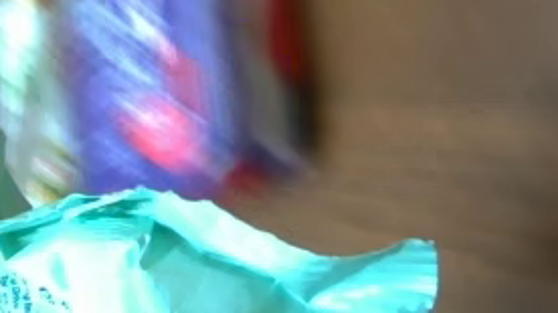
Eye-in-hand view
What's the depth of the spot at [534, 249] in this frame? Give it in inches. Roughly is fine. 7 in.
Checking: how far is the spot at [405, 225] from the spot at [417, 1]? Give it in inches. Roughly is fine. 3 in.
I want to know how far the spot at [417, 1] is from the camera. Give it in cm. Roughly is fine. 21 cm.
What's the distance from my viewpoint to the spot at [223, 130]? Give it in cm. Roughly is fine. 22 cm.
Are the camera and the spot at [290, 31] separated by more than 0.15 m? Yes.
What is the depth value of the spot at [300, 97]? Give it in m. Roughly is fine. 0.25 m.
